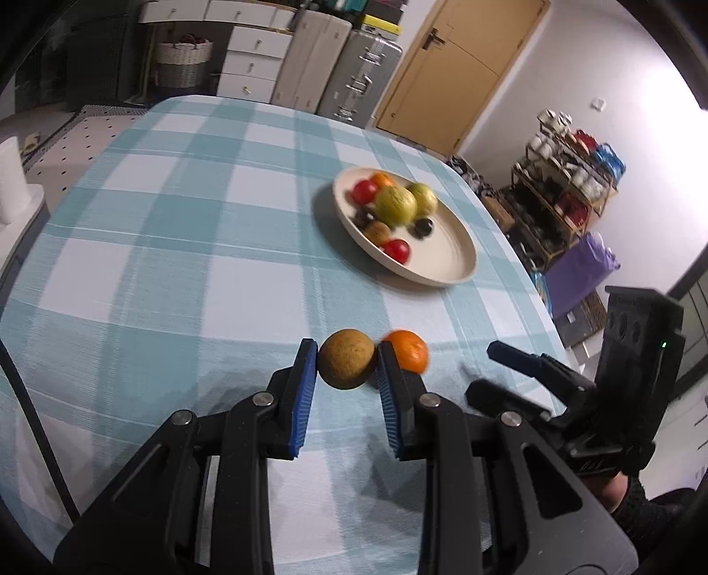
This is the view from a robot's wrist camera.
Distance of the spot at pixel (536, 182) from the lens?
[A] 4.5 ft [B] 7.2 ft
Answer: [A] 4.5 ft
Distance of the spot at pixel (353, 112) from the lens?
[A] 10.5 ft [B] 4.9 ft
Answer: [B] 4.9 ft
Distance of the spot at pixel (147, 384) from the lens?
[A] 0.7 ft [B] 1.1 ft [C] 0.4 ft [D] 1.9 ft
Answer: [C] 0.4 ft
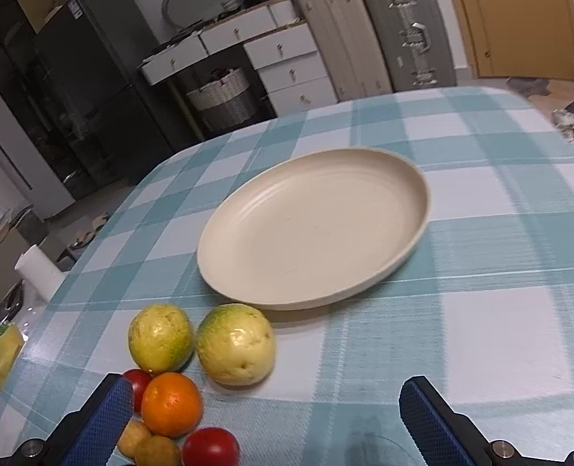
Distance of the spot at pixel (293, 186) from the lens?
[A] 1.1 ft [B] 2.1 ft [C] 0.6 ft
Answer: [A] 1.1 ft
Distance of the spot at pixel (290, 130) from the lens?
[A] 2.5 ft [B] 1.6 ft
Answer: [B] 1.6 ft
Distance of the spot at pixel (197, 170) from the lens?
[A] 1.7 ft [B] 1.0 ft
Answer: [A] 1.7 ft
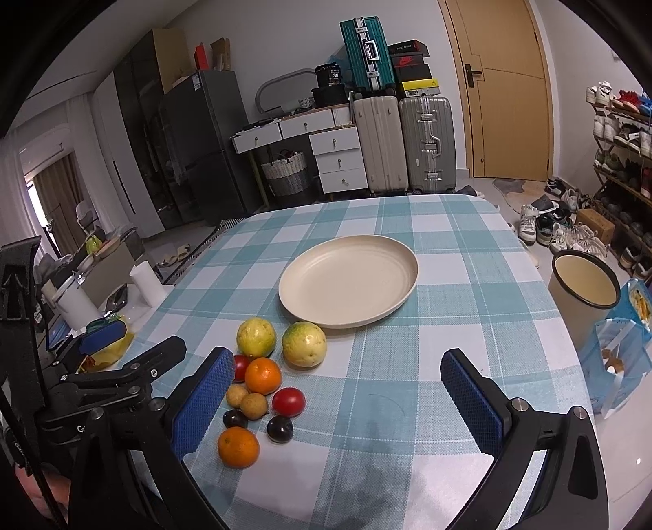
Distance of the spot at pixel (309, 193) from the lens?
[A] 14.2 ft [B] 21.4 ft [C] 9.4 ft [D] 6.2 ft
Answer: [D] 6.2 ft
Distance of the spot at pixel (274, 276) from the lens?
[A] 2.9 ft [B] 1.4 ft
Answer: [B] 1.4 ft
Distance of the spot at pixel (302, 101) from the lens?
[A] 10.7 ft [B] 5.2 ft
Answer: [B] 5.2 ft
